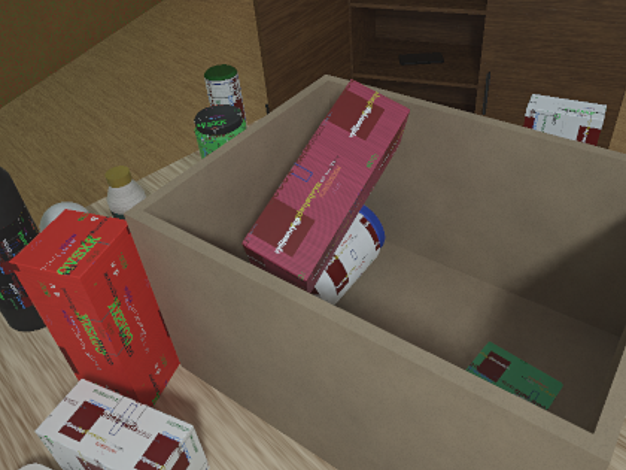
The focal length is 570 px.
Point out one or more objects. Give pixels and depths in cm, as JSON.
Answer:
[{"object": "card", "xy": [514, 376], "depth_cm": 58.9}, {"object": "box", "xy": [327, 187], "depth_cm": 51.2}]

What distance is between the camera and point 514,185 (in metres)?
0.581

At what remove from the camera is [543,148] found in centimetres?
53.5

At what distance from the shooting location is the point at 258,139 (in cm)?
58.9

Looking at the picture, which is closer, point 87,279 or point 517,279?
point 87,279

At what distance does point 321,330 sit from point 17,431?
1.264ft

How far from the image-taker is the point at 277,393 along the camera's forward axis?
1.705ft

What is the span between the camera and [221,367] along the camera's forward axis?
569 mm

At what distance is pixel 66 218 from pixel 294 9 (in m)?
1.110

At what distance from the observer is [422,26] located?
191.4 cm

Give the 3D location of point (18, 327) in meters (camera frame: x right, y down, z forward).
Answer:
(-0.348, 0.108, 0.695)

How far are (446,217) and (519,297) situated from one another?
129 mm

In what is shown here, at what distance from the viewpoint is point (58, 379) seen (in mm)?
643

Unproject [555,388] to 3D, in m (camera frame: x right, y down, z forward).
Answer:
(0.247, 0.156, 0.575)

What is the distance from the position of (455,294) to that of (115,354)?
0.382 m

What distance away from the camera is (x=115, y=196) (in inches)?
28.65
